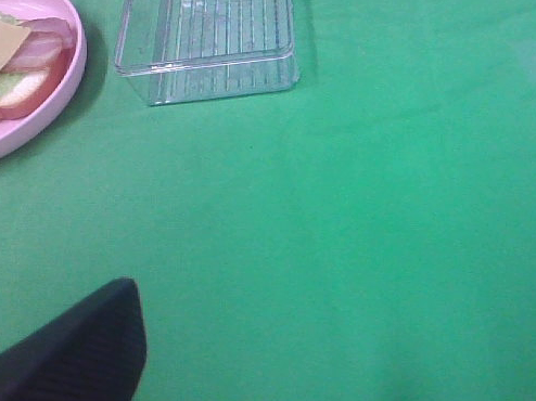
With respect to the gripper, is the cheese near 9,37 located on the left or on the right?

left

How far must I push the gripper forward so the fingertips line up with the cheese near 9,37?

about 0.344m

